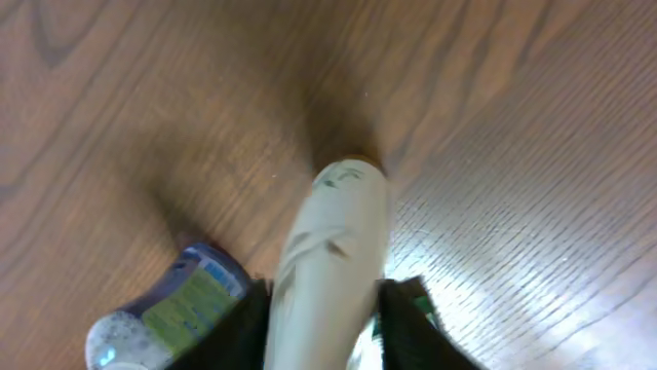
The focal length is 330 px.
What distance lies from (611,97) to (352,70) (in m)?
0.154

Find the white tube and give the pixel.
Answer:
(334,236)

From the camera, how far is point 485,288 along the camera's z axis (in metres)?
0.237

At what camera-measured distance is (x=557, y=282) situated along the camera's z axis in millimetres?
228

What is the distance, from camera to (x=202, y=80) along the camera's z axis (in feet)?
0.751

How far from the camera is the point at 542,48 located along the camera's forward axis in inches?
7.63

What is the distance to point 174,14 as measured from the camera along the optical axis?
22.0cm

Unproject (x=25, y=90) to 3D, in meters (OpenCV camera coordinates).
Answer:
(-0.228, -0.070, 0.250)

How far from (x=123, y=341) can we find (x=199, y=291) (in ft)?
0.177

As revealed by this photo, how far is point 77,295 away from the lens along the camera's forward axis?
29.6 cm

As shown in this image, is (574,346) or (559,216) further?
(574,346)

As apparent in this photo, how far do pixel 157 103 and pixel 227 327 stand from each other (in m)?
0.217

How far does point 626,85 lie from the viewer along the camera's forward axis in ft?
0.630

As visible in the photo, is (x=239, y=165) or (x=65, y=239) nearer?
(x=239, y=165)

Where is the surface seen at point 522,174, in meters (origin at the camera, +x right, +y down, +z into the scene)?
(0.127, -0.006, 0.213)

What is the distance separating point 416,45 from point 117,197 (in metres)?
0.248

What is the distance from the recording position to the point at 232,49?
220mm

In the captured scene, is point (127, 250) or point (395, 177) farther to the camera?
point (127, 250)
